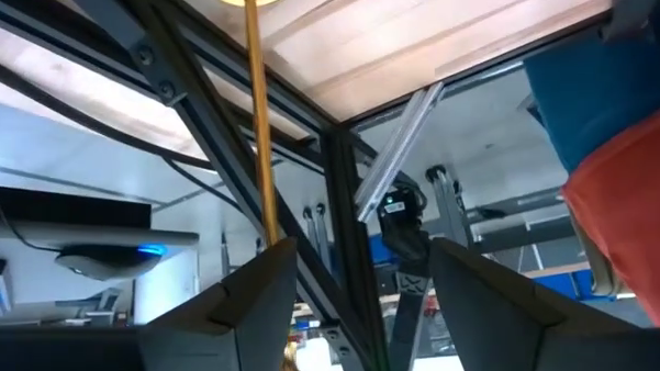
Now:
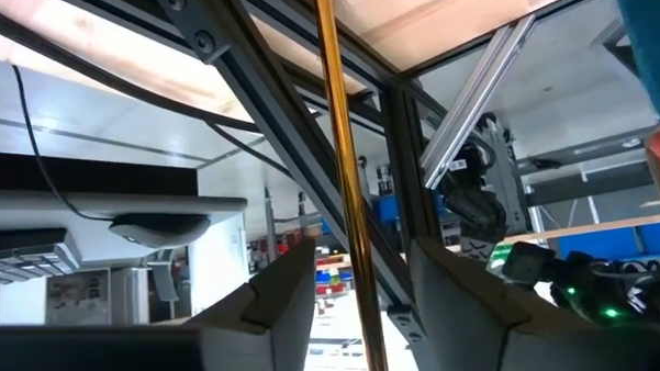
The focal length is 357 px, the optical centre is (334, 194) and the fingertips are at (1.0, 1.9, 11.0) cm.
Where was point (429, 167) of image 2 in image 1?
[362, 203]
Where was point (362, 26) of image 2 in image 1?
[304, 84]
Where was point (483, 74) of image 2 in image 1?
[405, 125]
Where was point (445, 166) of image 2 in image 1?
[376, 202]
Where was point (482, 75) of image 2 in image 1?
[405, 126]
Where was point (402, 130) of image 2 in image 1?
[339, 170]
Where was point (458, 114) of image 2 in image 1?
[388, 156]
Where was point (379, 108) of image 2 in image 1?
[320, 151]
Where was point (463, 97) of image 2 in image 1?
[391, 144]
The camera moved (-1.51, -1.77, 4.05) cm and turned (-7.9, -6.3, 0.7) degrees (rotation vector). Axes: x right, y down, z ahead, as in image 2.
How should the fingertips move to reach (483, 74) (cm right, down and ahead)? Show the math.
Match in image 1: (405, 125)
Lens distortion: small
With the camera's turn undone = (405, 125) rotated by (7.9, 6.3, -0.7) degrees = (449, 68)
Disparity in x = 449 - 483 = -34 px
Pixels from centre = 449 - 334 = 115 px
Depth = (focal length · move right - pixels from centre · move ahead) / disparity = (357 · (-1.51) - 115 · 4.05) / (-34) = (-539.07 - 465.75) / (-34) = -1004.82 / (-34) = 29.6 cm
Right of the camera ≈ 12.5 cm
Down from the camera ≈ -10.1 cm
From the fingertips = (right, down, depth) - fingertips = (12.5, -10.1, 29.6) - (1.0, 1.9, 11.0) = (11.5, -12.0, 18.6) cm
Between the fingers? no
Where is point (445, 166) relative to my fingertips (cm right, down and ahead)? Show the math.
Match in image 1: (376, 202)
Lens distortion: small
With the camera's turn undone = (376, 202) rotated by (7.9, 6.3, -0.7) degrees = (417, 151)
Disparity in x = 417 - 445 = -28 px
Pixels from centre = 417 - 334 = 83 px
Depth = (focal length · move right - pixels from centre · move ahead) / disparity = (357 · (-1.51) - 83 · 4.05) / (-28) = (-539.07 - 336.15) / (-28) = -875.22 / (-28) = 31.3 cm
Right of the camera = (x - centre x) · depth / focal length = (445 - 334) · 31.3 / 357 = 9.7 cm
Down from the camera = (y - centre y) · depth / focal length = (166 - 194) · 31.3 / 357 = -2.5 cm
From the fingertips = (right, down, depth) - fingertips = (9.7, -2.5, 31.3) - (1.0, 1.9, 11.0) = (8.7, -4.4, 20.3) cm
Between the fingers? no
